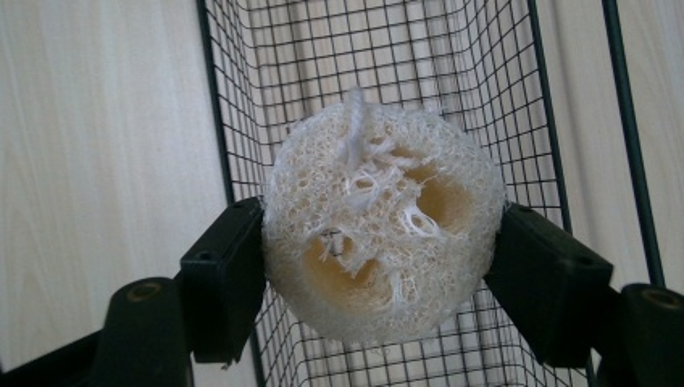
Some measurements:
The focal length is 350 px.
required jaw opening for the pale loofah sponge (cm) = 5.1
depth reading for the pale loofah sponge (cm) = 7.1
